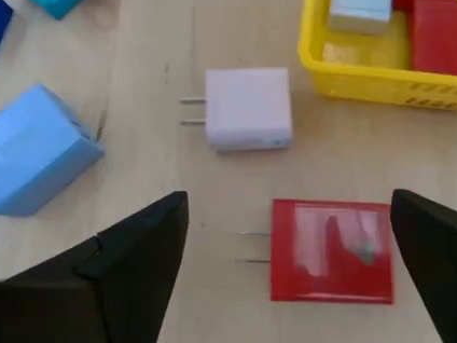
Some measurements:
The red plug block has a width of five centimetres.
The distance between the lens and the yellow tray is seventeen centimetres.
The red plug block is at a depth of sixteen centimetres.
